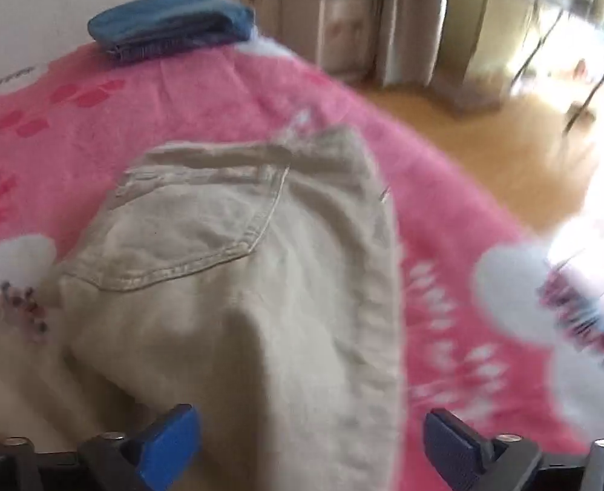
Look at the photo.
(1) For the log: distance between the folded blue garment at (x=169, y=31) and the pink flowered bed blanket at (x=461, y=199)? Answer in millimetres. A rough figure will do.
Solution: About 460 mm.
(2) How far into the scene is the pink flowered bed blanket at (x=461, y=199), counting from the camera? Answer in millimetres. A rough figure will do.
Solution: About 384 mm.
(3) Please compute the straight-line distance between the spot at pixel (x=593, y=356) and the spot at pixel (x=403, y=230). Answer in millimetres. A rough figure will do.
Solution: About 177 mm.
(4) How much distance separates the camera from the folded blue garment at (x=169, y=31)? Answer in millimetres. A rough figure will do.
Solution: About 576 mm.
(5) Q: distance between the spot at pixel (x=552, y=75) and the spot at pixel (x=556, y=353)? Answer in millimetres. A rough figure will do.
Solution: About 2090 mm.
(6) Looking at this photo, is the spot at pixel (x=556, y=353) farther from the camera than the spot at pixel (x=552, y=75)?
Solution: No.
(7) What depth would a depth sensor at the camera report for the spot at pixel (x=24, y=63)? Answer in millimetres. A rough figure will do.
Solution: About 1165 mm.
